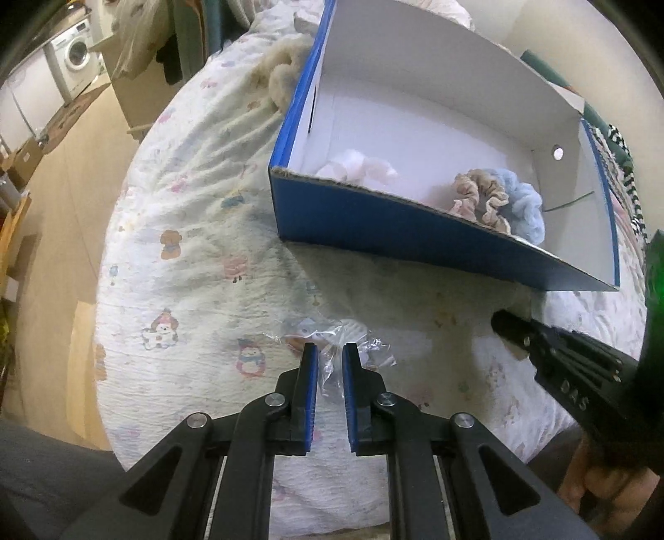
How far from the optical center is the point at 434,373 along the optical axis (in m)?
0.182

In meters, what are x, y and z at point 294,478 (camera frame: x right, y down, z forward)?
(-0.024, 0.134, 0.137)

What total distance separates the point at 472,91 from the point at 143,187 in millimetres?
385

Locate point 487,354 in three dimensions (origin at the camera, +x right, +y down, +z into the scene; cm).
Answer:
(14.5, 6.6, 19.6)

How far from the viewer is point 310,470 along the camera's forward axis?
0.461 ft

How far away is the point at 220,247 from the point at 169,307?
0.061 metres

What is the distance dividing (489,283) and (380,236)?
0.149 metres

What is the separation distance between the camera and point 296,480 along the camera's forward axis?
136mm

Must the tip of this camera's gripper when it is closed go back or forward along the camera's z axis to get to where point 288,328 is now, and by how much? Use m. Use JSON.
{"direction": "forward", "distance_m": 0.045}

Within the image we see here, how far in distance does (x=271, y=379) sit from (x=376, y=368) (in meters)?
0.074

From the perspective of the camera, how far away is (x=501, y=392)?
18.4 cm

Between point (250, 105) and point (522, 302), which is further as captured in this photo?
point (250, 105)

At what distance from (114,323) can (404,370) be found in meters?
0.228

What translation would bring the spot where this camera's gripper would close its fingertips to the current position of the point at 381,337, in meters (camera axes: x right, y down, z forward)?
(0.040, 0.007, 0.056)

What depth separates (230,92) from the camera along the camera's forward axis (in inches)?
9.28

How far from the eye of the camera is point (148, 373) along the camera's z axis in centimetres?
14.3

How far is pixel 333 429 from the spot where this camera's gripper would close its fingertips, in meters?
0.069

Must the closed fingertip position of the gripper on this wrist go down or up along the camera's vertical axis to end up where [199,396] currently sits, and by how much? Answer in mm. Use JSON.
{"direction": "down", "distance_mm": 43}

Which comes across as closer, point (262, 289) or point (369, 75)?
point (262, 289)

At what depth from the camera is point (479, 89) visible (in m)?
0.198

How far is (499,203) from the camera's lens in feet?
0.606

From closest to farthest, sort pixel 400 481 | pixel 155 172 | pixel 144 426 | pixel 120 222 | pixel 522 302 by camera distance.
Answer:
pixel 400 481, pixel 144 426, pixel 120 222, pixel 155 172, pixel 522 302

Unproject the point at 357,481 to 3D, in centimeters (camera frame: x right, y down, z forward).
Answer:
(2.1, 14.3, 14.3)

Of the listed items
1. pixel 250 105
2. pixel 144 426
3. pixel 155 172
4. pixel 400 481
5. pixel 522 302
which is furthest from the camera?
pixel 250 105

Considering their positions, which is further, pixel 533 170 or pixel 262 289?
pixel 533 170

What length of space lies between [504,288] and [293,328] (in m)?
0.216

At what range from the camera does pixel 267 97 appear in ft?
0.821
